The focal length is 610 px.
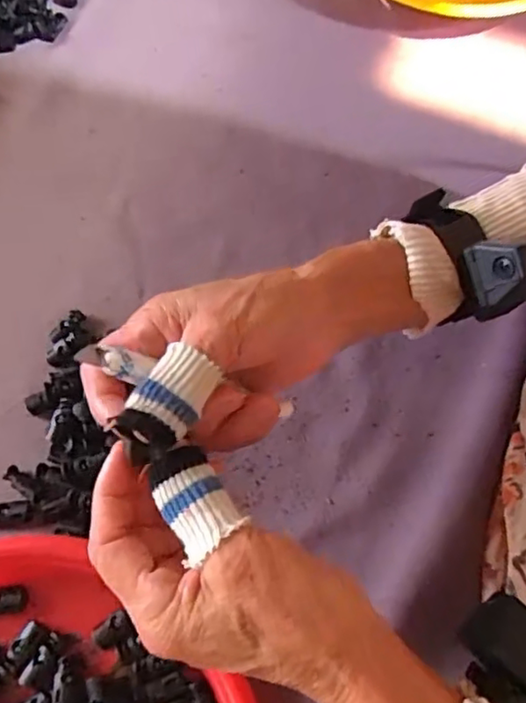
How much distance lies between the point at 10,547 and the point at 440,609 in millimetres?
238

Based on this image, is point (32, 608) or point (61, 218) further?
point (61, 218)

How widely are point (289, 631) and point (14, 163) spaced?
0.403 m

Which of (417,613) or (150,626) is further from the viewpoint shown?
(417,613)

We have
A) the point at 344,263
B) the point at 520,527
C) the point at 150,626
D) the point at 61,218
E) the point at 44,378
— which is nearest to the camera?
the point at 150,626

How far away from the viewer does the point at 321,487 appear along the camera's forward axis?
380 mm

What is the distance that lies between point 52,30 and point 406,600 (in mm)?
521

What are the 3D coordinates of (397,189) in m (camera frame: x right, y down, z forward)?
(0.105, -0.126, 0.459)

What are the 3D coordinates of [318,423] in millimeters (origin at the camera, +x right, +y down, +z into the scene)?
(36, 45, 394)

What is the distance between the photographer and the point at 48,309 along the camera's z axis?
0.425 metres

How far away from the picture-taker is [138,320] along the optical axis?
27.8 centimetres

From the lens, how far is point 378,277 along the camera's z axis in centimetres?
30.9

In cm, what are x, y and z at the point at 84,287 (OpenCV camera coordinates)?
(-12.6, -4.7, 43.1)

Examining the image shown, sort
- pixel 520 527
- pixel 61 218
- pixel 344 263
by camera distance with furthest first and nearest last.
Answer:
pixel 61 218 > pixel 520 527 > pixel 344 263

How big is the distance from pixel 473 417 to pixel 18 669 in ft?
0.972

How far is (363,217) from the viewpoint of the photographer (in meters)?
0.453

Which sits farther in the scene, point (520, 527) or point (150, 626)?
point (520, 527)

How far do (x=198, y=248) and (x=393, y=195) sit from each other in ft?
0.508

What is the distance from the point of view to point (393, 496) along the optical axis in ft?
1.231

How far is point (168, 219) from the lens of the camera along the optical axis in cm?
45.0

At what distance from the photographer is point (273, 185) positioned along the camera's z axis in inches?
18.18

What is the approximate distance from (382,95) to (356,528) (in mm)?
351

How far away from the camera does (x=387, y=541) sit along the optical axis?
1.194 ft
